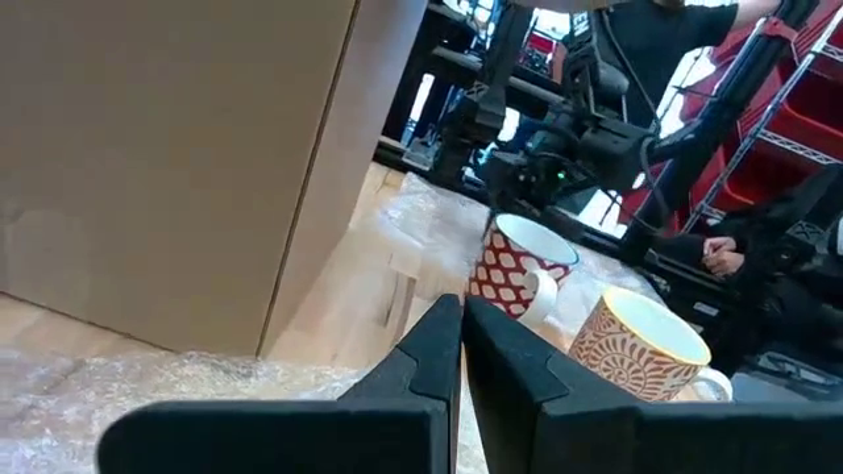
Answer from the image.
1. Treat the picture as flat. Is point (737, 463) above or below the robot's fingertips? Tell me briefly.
Point (737, 463) appears below the robot's fingertips in the picture.
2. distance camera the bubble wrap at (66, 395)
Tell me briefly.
0.215 metres from the camera.
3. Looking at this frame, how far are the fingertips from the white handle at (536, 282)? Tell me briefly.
0.250 metres in a straight line.
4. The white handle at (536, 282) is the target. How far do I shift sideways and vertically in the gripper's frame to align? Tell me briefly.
It's 0.080 metres to the right and 0.094 metres down.
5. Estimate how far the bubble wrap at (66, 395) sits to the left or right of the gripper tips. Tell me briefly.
Estimate: 0.193 metres to the left.
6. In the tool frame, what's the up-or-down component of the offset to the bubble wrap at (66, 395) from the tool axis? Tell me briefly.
Go 0.092 metres down.
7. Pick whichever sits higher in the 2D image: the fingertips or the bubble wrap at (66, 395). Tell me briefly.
In the 2D image, the fingertips appear higher than the bubble wrap at (66, 395).
